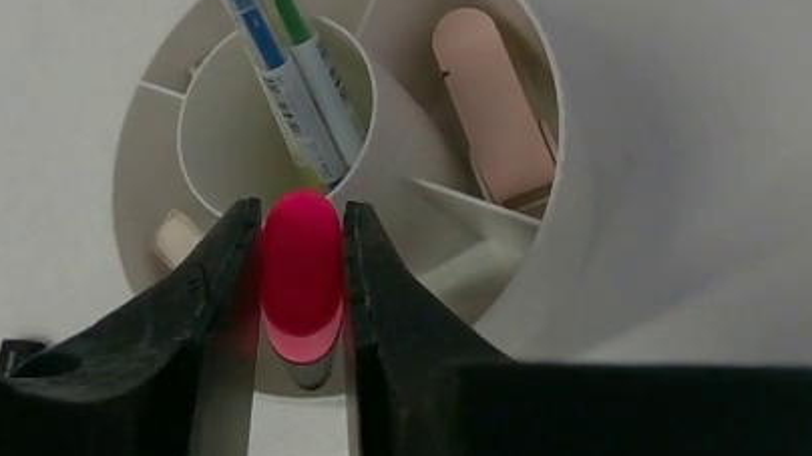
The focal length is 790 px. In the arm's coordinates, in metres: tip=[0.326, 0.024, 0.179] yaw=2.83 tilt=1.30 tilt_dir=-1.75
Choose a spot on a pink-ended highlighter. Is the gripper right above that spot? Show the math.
Pink-ended highlighter: pixel (300, 254)
Where the gripper would land: (518, 333)
Gap right in the picture ≈ 0.010 m, ignoring height (the point only appears left of the landing spot because of the viewpoint)
Gap up in the picture ≈ -0.011 m, ignoring height (the point only appears above the landing spot because of the viewpoint)
Picture right, in the arm's axes = (cos(yaw), sin(yaw)) = (cos(2.83), sin(2.83)) = (-0.952, 0.307)
Picture up, in the arm's axes = (-sin(yaw), cos(yaw)) = (-0.307, -0.952)
Move = gap right × picture right + gap up × picture up = 0.010 × (-0.952, 0.307) + (-0.011) × (-0.307, -0.952) = (-0.006, 0.014) m
Goal = tip + move = (0.326, 0.024) + (-0.006, 0.014) = (0.320, 0.038) m
Length of the move = √((-0.006)² + 0.014²) = 0.015 m
Lined up (within 0.02 m)? 0.015 < 0.02, so yes
